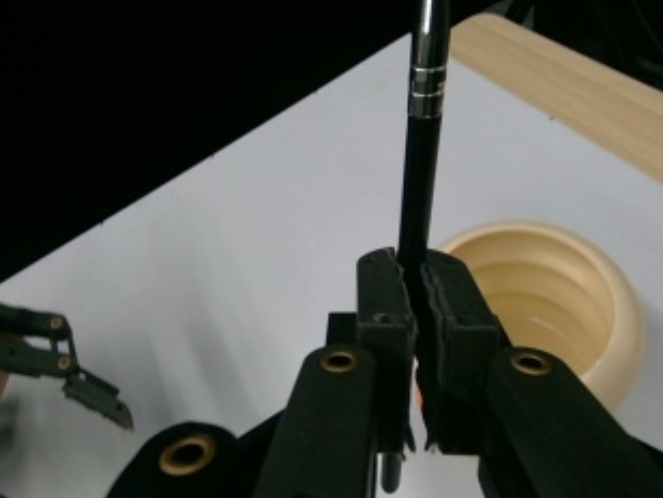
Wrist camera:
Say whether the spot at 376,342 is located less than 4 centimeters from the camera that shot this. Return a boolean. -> False
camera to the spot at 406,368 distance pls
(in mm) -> Approx. 76 millimeters
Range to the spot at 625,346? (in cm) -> Approx. 17.4 centimeters
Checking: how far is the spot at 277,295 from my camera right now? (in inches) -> Approx. 14.2 inches
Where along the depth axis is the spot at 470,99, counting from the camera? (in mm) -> Approx. 414 millimeters
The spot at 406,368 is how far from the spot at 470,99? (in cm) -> Approx. 38.9 centimeters
